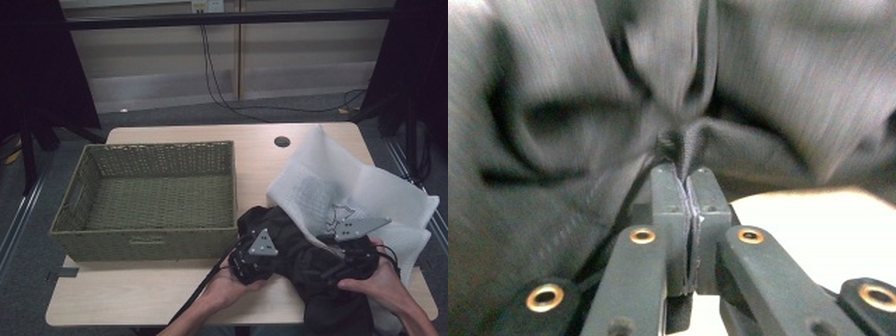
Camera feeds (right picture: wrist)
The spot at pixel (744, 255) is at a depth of 6.4 centimeters.
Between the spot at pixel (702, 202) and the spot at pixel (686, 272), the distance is 1.9 centimeters.
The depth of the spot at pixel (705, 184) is 9.5 centimeters.
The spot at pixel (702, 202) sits 8.3 centimeters from the camera.
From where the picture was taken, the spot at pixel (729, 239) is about 7.0 centimeters away.
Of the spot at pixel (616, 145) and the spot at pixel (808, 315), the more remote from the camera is the spot at pixel (616, 145).
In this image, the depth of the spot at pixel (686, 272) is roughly 8.2 centimeters.
